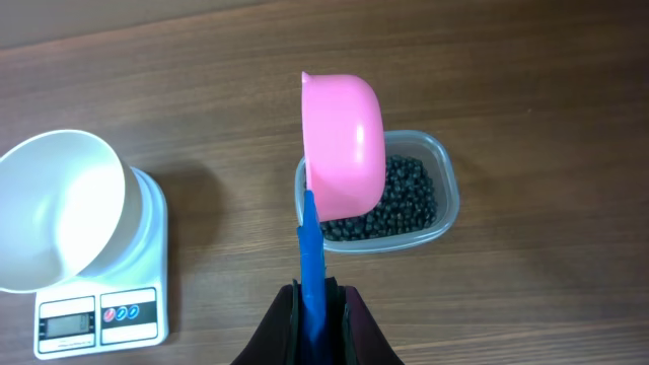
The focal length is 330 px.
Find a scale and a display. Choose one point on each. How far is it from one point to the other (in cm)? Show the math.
Scale: pixel (99, 312), depth ~ 36.9 cm
Display: pixel (71, 324), depth ~ 36.8 cm
Gap across the image ~ 3.5 cm
Depth gap = 36.9 - 36.8 = 0.1 cm
Straight-line distance = sqrt(gap across the image**2 + depth gap**2) = sqrt(3.5**2 + 0.1**2) = 3.5 cm
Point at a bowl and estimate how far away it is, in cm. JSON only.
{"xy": [411, 143], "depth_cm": 35.3}
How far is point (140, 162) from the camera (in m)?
0.447
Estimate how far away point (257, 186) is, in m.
0.422
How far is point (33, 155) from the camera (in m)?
0.358
